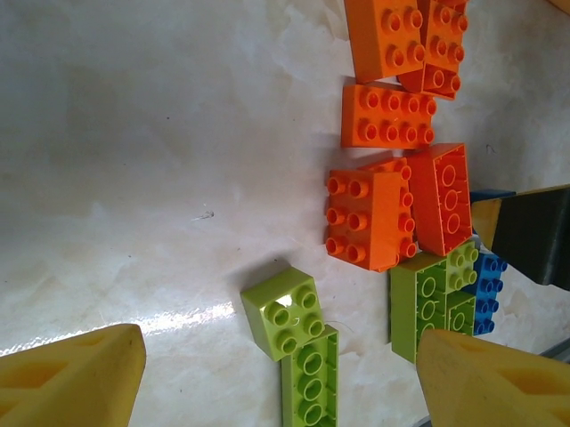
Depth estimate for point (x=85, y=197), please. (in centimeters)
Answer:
12.9
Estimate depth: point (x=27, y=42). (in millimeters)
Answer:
113
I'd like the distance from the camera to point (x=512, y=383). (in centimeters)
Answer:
6.5
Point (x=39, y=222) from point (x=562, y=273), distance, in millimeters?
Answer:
264
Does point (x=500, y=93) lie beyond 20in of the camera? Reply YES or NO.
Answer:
NO.
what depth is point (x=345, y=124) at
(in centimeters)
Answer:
18.5
